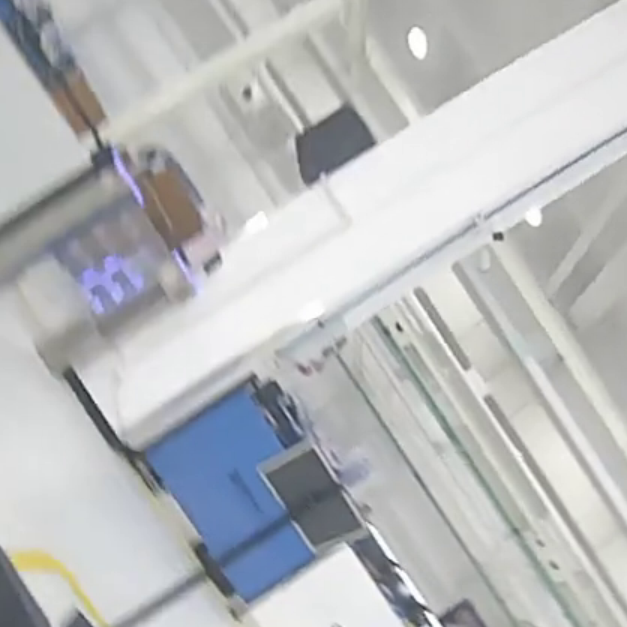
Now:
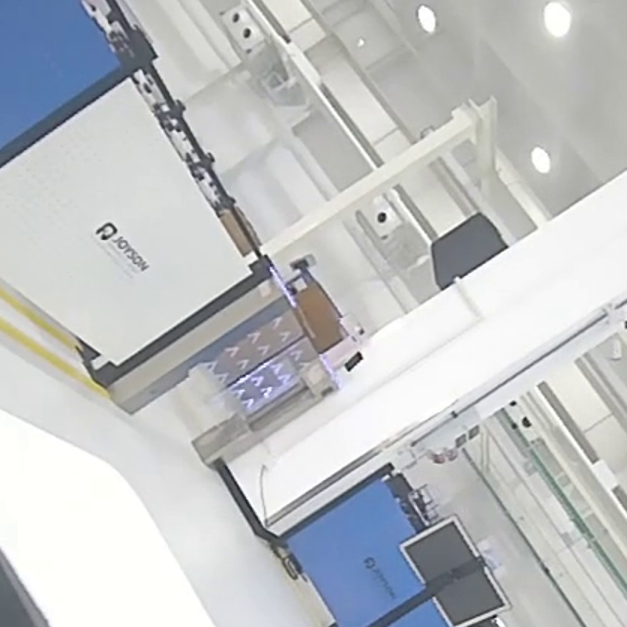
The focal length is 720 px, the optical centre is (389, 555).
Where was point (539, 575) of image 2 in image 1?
[410, 481]
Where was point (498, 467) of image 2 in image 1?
[371, 371]
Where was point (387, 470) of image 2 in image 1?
[252, 380]
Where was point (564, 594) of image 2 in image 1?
[435, 500]
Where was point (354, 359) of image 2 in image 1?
[213, 260]
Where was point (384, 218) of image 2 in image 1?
[250, 94]
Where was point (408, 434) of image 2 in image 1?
[273, 343]
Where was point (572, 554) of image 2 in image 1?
[442, 461]
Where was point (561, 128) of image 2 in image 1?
[440, 8]
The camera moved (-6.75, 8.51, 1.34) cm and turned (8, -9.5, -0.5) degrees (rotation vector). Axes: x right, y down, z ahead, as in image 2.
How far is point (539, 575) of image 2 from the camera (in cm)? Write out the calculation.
Match in image 1: (410, 481)
Lens distortion: small
Without the rotation = (410, 481) rotated by (-8, 9.5, 0.5) degrees = (531, 582)
Disparity in x = 531 - 539 = -8 px, too small to triangulate
Depth: about 599.4 cm
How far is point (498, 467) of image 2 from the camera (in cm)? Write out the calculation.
Match in image 1: (371, 371)
Lens distortion: small
Without the rotation = (371, 371) rotated by (-8, 9.5, 0.5) degrees = (491, 474)
Disparity in x = 491 - 498 = -7 px, too small to triangulate
Depth: about 600.7 cm
